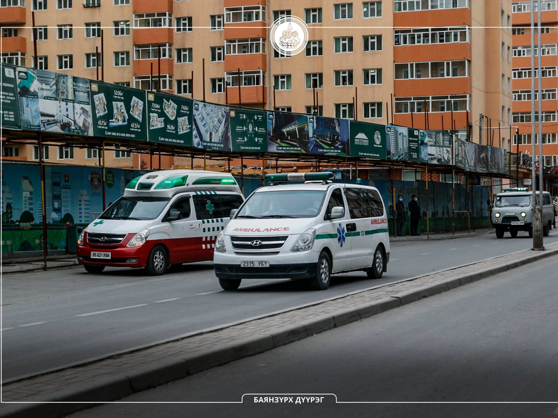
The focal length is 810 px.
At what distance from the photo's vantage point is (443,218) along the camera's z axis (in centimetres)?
4339

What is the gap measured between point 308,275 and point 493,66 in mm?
61781

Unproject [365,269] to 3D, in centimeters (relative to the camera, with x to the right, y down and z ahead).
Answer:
(169, 118, 1593)

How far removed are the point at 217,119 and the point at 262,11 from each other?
43.0m

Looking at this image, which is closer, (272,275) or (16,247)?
(272,275)

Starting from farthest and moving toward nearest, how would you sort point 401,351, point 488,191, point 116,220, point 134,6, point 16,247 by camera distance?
point 134,6 → point 488,191 → point 16,247 → point 116,220 → point 401,351

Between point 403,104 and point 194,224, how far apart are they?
48998 mm

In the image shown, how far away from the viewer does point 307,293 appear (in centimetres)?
1343

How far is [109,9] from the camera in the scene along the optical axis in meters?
68.6

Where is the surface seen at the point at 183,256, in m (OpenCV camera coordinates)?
(-2.21, 1.09, 18.83)

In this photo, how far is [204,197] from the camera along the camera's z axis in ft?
64.6

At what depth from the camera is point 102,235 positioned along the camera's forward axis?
17.8m

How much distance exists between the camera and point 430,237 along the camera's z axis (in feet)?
119

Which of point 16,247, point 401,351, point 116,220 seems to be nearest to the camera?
point 401,351

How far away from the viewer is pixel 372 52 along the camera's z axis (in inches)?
2597

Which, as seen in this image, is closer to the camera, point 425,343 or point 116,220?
point 425,343

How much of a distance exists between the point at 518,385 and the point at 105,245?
41.5 ft

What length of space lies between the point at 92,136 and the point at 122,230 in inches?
171

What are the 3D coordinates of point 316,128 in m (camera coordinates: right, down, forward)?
(1.42, -3.04, 30.63)

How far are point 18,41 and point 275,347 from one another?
215 feet

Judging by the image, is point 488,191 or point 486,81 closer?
point 488,191

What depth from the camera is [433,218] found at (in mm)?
42059

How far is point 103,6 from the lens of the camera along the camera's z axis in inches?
2702
